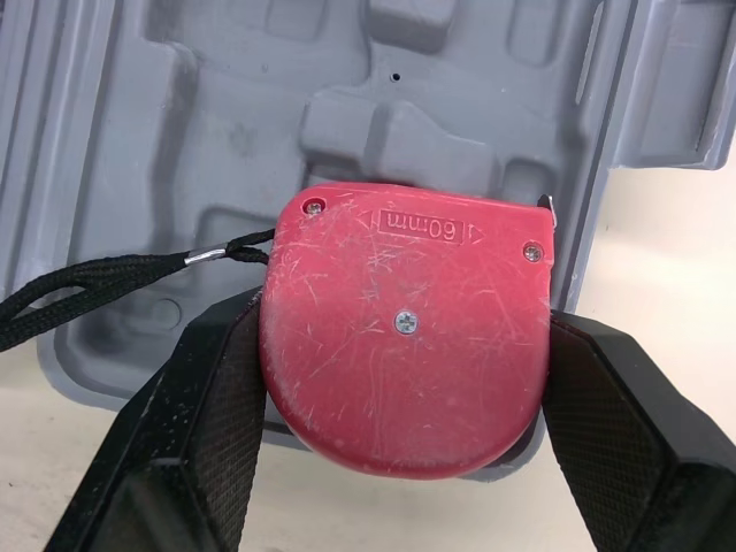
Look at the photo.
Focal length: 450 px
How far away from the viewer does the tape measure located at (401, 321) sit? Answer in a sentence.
I'd estimate 0.086 m.
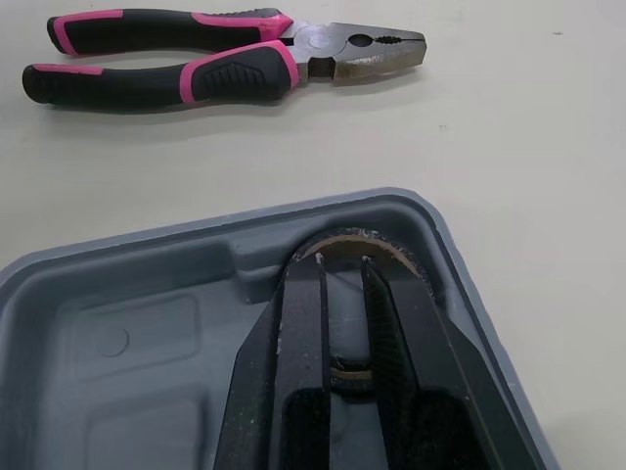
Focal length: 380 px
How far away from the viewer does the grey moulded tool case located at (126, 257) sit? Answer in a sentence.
I'd estimate 0.102 m.
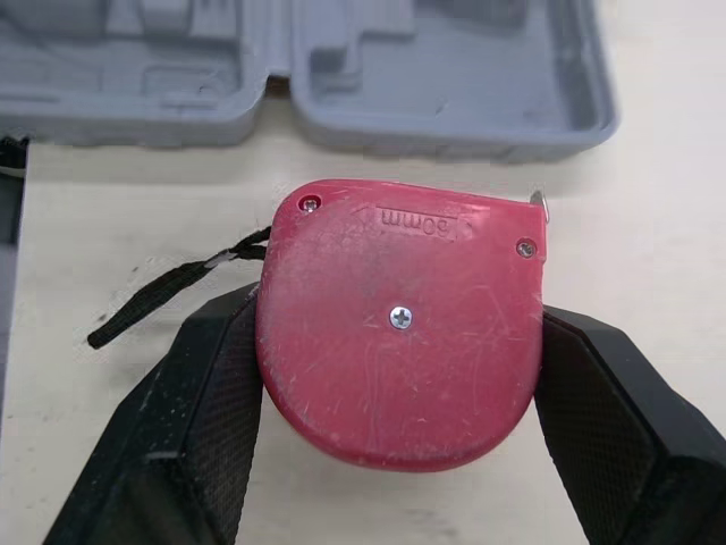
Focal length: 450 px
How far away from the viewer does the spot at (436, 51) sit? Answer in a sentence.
I'd estimate 0.166 m.
